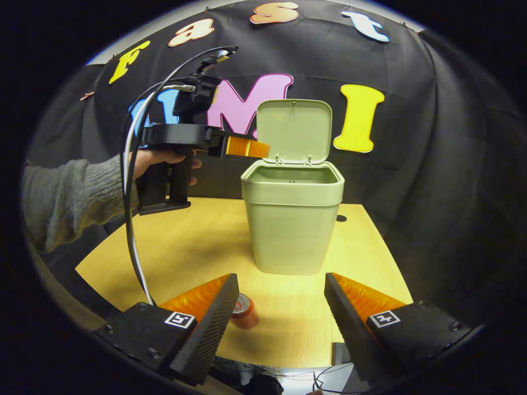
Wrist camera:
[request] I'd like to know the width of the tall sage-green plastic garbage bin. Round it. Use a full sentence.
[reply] The physical width of the tall sage-green plastic garbage bin comes out to 0.18 m.
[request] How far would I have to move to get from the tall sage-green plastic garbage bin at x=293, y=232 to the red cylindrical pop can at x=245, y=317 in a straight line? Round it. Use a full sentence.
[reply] Taking depth into account, the tall sage-green plastic garbage bin at x=293, y=232 and the red cylindrical pop can at x=245, y=317 are 0.21 m apart.
